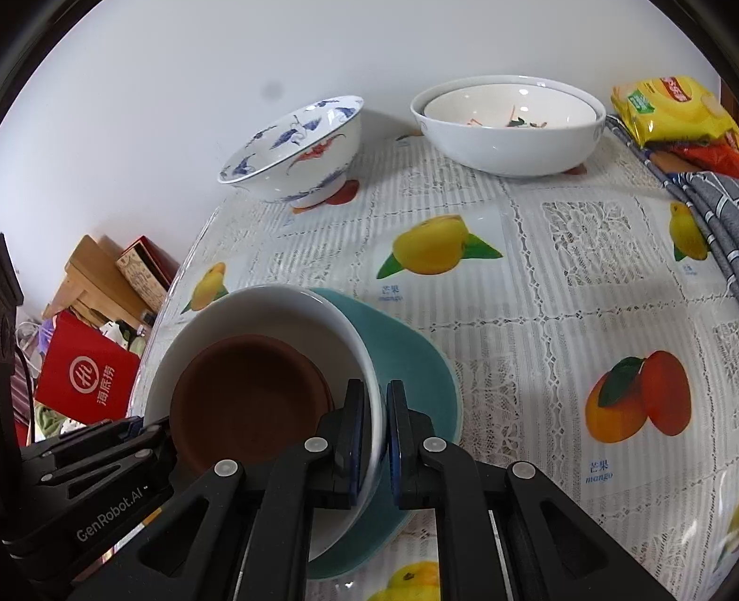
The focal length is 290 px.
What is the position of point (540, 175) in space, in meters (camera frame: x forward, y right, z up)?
(0.199, 0.144, 0.108)

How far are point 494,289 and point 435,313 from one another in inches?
1.64

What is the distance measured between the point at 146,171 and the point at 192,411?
1.812 ft

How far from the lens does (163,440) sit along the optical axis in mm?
89

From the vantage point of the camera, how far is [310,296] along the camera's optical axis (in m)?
0.12

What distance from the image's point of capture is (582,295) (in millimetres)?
147

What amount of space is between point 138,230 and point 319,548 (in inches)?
29.34

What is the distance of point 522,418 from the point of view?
0.12 m

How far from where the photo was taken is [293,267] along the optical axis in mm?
254

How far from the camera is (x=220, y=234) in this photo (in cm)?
35.9

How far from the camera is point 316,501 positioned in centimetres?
6.2

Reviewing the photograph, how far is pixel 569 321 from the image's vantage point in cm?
14.3

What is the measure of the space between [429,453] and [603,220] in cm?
21.9

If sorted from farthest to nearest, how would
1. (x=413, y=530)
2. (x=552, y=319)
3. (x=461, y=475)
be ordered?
(x=552, y=319), (x=413, y=530), (x=461, y=475)

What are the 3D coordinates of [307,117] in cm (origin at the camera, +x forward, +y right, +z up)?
(32.4, -8.3, 24.3)

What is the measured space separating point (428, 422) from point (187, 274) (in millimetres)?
369

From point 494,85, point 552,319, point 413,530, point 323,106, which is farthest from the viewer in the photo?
point 323,106

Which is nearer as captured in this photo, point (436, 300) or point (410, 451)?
point (410, 451)

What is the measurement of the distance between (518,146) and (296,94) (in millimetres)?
303

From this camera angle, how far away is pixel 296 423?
111mm

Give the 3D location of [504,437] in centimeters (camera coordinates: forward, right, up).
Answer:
(12.3, 6.8, -6.9)

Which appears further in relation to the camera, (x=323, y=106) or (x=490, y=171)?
(x=323, y=106)

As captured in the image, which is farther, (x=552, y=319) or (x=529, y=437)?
(x=552, y=319)
